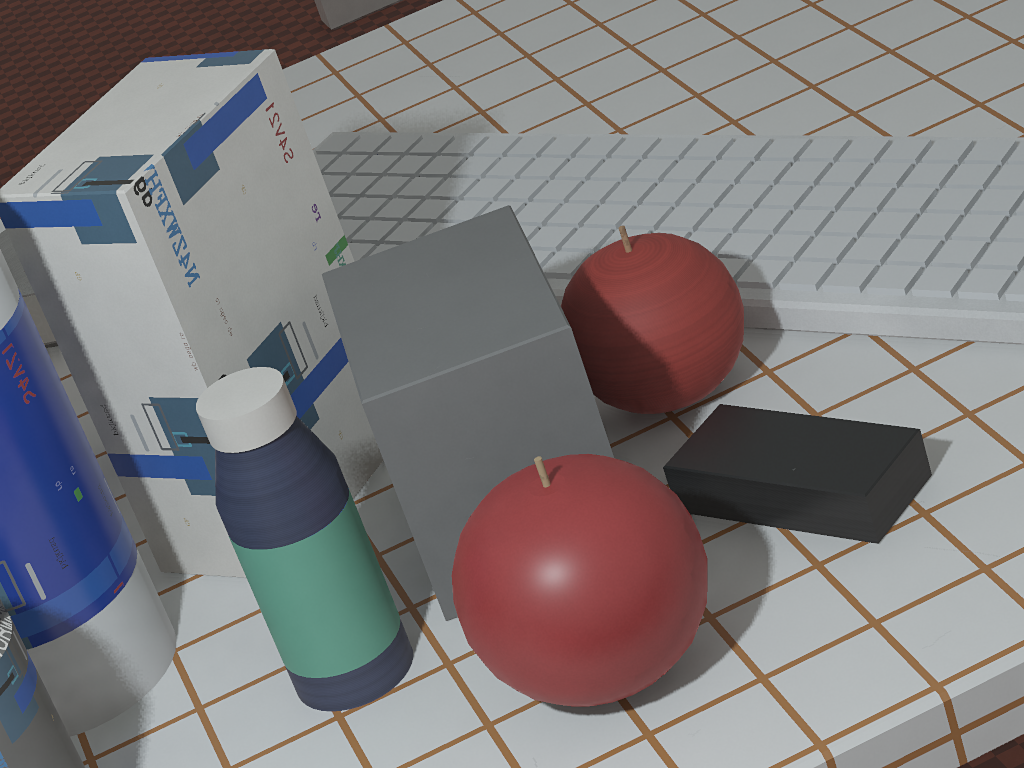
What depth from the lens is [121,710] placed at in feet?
2.934

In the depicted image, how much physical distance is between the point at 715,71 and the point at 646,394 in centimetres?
31.5

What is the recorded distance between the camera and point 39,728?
2.548ft

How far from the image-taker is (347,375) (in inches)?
38.00

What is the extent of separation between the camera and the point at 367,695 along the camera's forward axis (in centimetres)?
85.5

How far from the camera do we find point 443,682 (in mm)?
854

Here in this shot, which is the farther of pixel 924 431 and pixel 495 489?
pixel 924 431

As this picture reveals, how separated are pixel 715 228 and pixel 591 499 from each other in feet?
0.897

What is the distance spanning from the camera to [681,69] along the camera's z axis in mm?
1214

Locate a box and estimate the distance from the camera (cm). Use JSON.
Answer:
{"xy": [461, 373], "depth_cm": 83.9}

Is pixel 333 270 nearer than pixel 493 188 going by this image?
Yes

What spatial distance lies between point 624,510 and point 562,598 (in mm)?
34

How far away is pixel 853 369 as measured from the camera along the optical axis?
0.943 meters

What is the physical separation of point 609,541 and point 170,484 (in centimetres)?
22.1

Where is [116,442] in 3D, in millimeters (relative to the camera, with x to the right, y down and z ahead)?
(-146, 22, 932)

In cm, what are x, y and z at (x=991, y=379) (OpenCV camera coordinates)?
(17.3, -0.2, 91.1)

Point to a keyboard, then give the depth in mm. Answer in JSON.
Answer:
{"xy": [738, 198], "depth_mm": 1048}

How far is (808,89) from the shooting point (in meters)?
1.155

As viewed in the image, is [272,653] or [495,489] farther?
[272,653]
